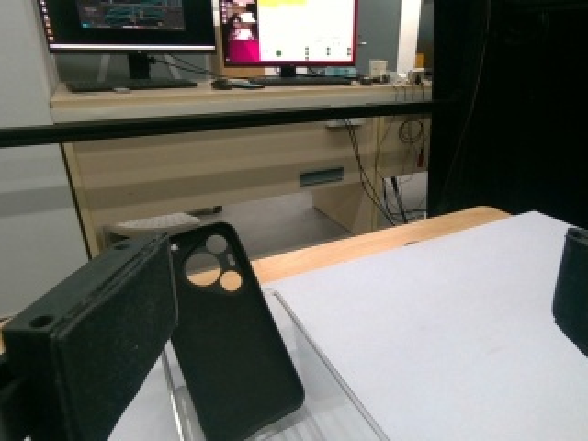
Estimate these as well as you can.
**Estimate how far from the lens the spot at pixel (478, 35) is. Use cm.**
About 134.3 centimeters.

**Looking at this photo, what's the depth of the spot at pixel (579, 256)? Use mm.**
Roughly 78 millimeters from the viewpoint.

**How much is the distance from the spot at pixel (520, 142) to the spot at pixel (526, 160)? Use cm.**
Looks like 7.6 centimeters.

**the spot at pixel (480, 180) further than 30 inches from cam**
Yes

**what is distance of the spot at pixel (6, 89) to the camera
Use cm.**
Somewhere near 113.6 centimeters.

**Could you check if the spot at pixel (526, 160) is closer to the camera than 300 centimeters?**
Yes

